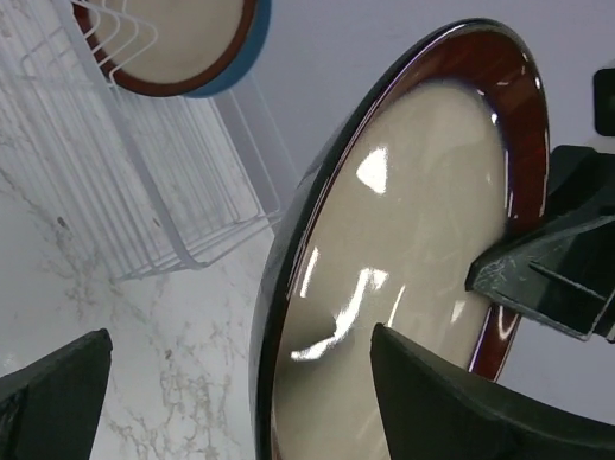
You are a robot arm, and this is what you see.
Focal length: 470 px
Prompt: Hey, is the dish rack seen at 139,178 within 300 mm of your fingertips right now?
Response: no

Prompt: Is the top plate seen at 432,171 to the gripper's left or to its right?
Response: right

Prompt: Relative to my gripper, is the light blue plate seen at 251,50 on the left or the right?
Response: right

Prompt: Forward gap along the gripper's pointing direction between gripper tips and the light blue plate seen at 251,50?
Response: about 429 mm

Prompt: Does the TCP fall short of the top plate seen at 432,171 after 80 mm along its heading?
Response: no

